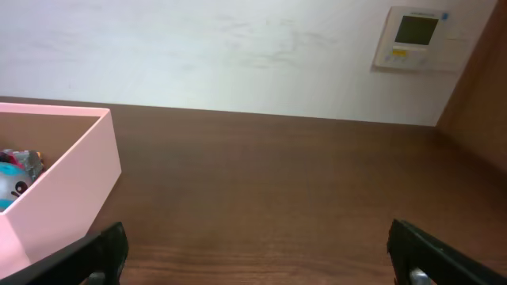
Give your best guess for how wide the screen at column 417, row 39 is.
Around 5.4 centimeters
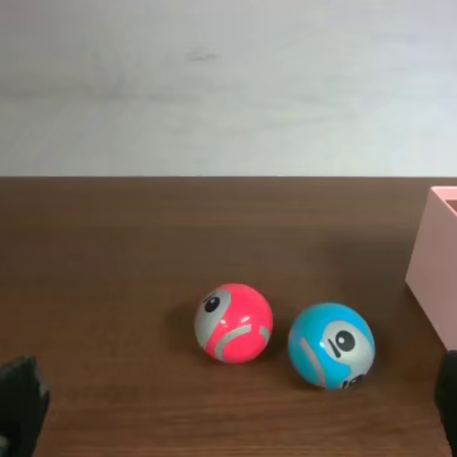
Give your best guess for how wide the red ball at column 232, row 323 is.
Around 5.6 centimeters
